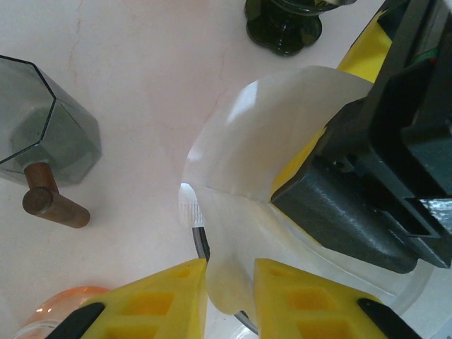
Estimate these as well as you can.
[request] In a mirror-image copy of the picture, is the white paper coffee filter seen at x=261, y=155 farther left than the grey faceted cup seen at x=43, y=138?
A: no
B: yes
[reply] B
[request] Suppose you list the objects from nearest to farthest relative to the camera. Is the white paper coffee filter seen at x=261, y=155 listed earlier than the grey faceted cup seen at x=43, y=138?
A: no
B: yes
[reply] B
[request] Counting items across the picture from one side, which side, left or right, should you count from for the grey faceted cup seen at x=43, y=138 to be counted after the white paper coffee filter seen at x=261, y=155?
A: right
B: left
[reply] A
